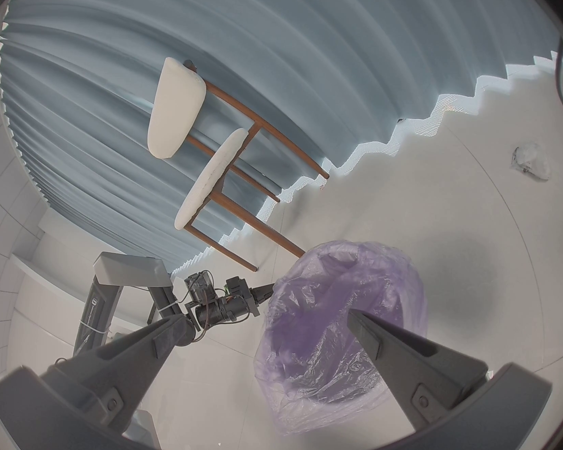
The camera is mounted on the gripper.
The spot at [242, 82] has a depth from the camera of 541 mm.
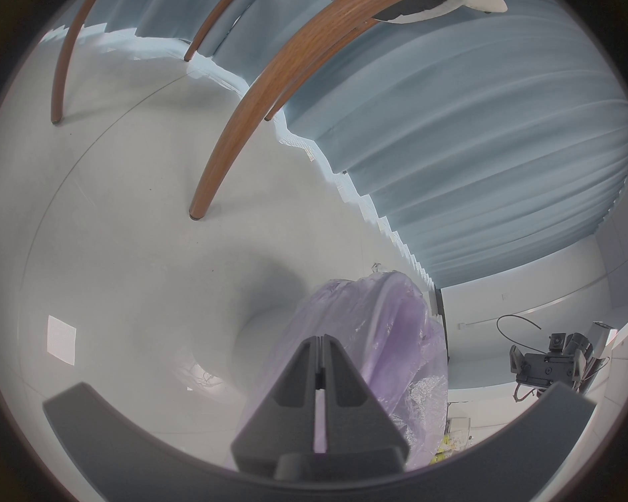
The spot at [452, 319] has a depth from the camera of 1936 mm.
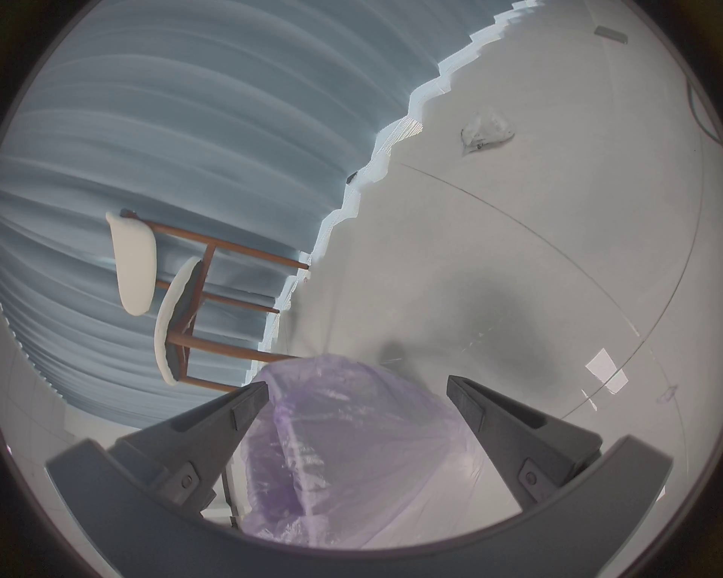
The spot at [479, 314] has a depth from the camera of 266 mm.
